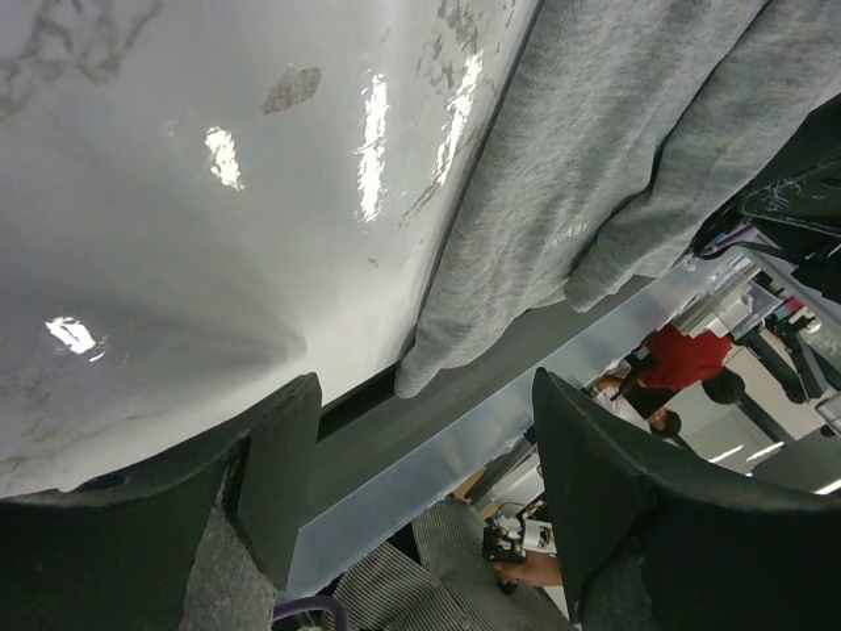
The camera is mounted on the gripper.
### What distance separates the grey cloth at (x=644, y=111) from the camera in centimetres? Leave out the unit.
15.1

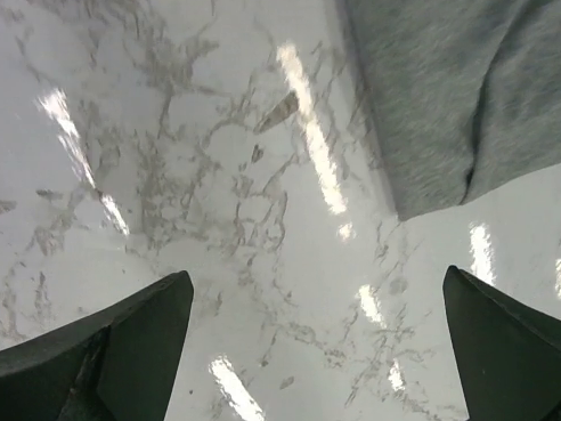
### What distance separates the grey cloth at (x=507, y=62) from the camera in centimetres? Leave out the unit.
22.5

